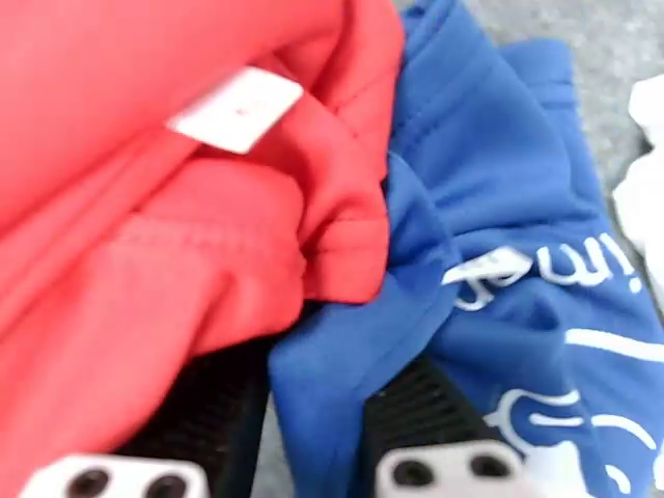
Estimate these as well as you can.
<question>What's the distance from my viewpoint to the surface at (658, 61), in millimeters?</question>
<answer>133</answer>
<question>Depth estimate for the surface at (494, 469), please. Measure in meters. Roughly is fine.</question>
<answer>0.08</answer>
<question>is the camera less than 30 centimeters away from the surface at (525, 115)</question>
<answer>Yes.</answer>
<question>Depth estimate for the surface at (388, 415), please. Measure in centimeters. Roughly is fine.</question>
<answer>9</answer>
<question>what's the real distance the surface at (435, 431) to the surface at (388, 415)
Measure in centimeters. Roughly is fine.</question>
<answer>1</answer>
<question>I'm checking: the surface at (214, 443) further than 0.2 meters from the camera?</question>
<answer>No.</answer>
